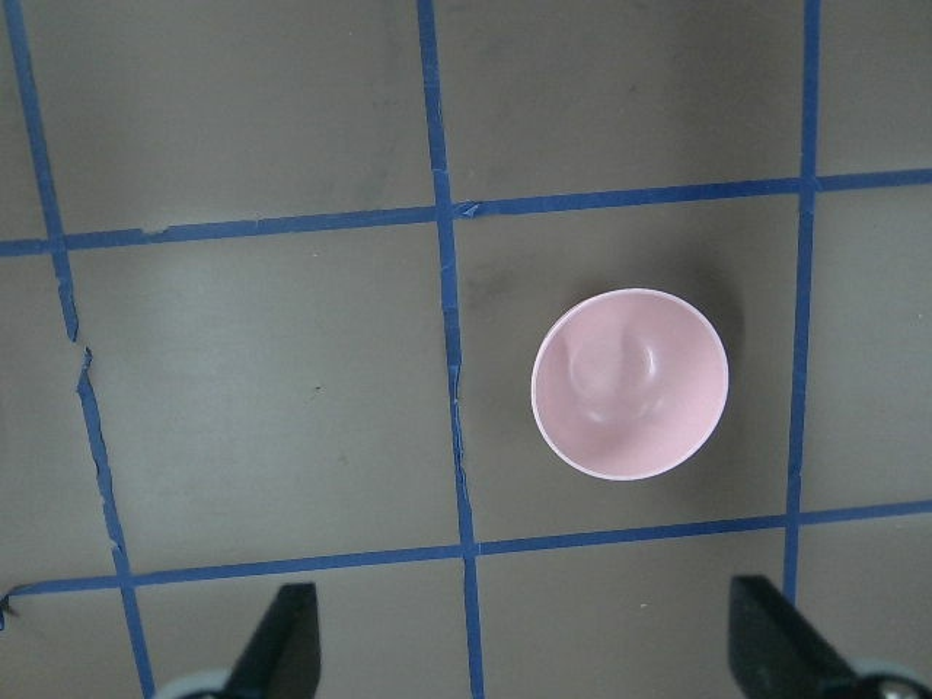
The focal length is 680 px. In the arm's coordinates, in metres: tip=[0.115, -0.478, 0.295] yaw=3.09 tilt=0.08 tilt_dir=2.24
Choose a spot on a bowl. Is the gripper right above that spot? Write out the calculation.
Bowl: pixel (629, 379)
Going straight down, the gripper lands at: (468, 366)
Offset right in the image ≈ 0.109 m
Offset up in the image ≈ -0.010 m
Image right, in the arm's axes = (cos(yaw), sin(yaw)) = (cos(3.09), sin(3.09)) = (-0.999, 0.052)
Image up, in the arm's axes = (-sin(yaw), cos(yaw)) = (-0.052, -0.999)
Move = offset right × image right + offset up × image up = 0.109 × (-0.999, 0.052) + (-0.010) × (-0.052, -0.999) = (-0.108, 0.016) m
Goal = tip + move = (0.115, -0.478) + (-0.108, 0.016) = (0.007, -0.462) m
Distance to move = √((-0.108)² + 0.016²) = 0.109 m
Lined up (within 0.02 m)? 0.109 ≥ 0.02, so no
